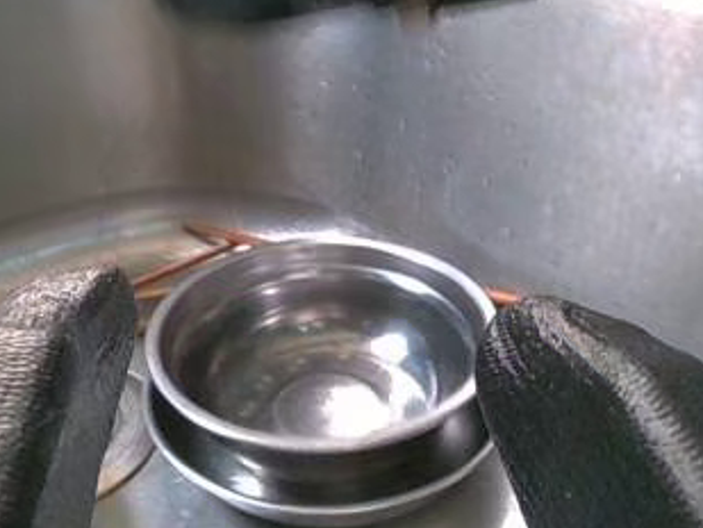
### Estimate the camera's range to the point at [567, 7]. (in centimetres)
About 39.5 cm.

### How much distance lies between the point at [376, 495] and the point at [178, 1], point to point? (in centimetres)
About 21.2 cm.

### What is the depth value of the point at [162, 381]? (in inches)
About 15.7 in.

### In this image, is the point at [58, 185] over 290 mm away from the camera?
Yes.

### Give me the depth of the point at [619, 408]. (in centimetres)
About 7.9 cm.

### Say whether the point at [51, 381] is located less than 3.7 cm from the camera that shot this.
No.

